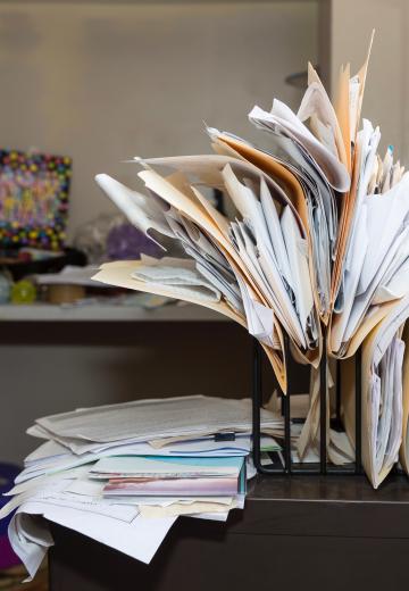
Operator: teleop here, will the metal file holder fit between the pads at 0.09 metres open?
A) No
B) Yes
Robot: A) No
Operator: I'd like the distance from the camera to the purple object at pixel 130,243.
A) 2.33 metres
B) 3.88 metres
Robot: A) 2.33 metres
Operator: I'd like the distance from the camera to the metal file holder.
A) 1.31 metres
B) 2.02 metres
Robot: A) 1.31 metres
